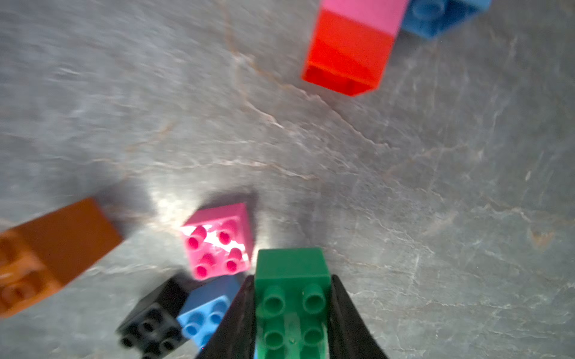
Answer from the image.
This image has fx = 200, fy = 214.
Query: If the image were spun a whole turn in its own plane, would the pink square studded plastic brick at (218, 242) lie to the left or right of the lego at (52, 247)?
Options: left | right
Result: right
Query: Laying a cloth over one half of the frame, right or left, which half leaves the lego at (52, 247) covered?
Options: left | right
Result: left
